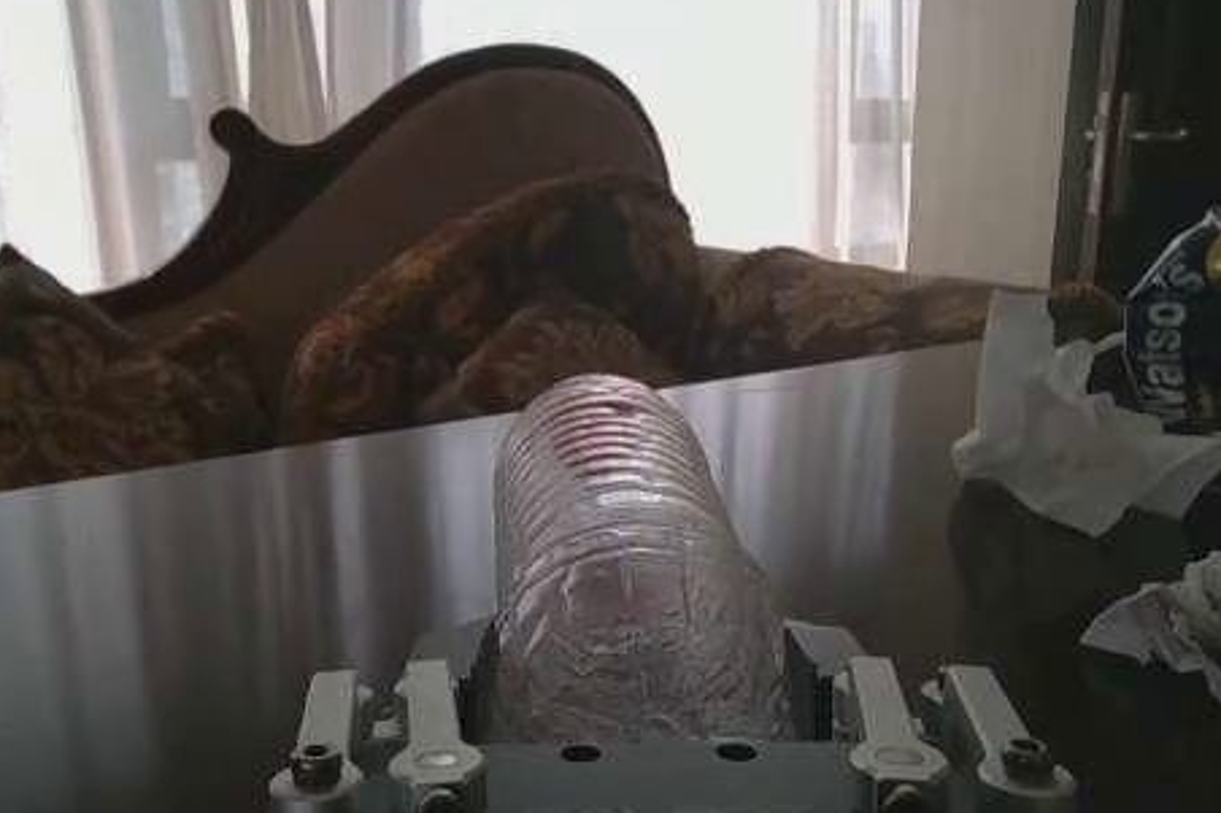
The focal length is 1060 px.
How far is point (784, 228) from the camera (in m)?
2.898
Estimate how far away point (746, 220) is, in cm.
282.3
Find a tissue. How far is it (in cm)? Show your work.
Position in the image: (1060, 436)
Opposite edges: (978, 372), (1192, 504)
Span in the image = √((1192 - 978)² + (504 - 372)²) = 251 px
Actual span ≈ 8.7 cm
Depth = focal length × actual span / span in the image = 1060 × 8.7 / 251 = 36.7 cm
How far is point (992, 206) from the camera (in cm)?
226.4
